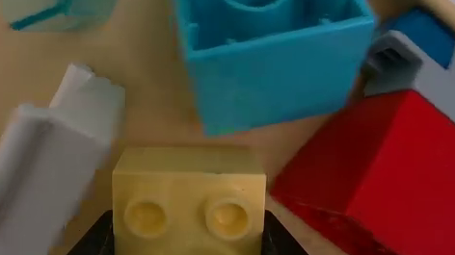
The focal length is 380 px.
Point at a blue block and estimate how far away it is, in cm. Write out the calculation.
Pixel: (279, 74)
Opposite edges: (180, 47), (368, 3)
Span in pixels = √((368 - 180)² + (47 - 3)²) = 193 px
Physical span ≈ 3.3 cm
Distance = focal length × physical span / span in pixels = 380 × 3.3 / 193 = 6.5 cm
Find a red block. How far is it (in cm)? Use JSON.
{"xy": [375, 190], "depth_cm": 7.0}
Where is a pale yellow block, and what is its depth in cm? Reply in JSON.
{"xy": [189, 222], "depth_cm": 7.8}
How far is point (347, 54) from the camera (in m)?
0.067
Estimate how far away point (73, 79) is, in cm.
9.0
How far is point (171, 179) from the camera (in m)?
0.077
